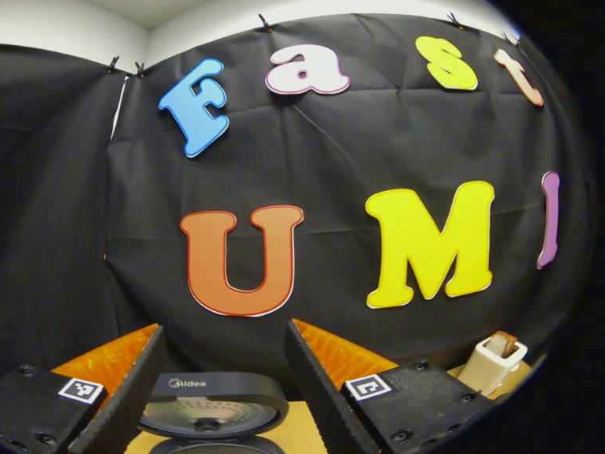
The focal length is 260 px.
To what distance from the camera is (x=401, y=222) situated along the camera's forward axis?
0.510 metres

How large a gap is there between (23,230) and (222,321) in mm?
611

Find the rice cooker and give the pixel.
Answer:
(217, 449)

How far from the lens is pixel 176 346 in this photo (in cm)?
55.8

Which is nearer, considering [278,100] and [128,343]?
[128,343]

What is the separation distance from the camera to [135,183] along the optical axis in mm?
625

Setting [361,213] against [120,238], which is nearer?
[361,213]

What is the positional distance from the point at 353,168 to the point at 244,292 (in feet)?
1.340

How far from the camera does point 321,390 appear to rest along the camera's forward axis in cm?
8.3

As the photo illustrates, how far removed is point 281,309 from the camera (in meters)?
0.549

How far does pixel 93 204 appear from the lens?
22.16 inches

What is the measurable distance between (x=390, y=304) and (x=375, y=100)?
52.5 centimetres

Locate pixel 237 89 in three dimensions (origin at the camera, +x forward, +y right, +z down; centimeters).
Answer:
(61.0, -16.3, -45.6)

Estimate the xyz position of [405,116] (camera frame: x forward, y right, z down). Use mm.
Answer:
(507, 265, -281)

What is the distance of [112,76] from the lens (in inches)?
23.15

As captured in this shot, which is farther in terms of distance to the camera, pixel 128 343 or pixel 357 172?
pixel 357 172

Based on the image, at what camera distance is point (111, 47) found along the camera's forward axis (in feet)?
2.824

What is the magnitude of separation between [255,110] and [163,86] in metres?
0.423
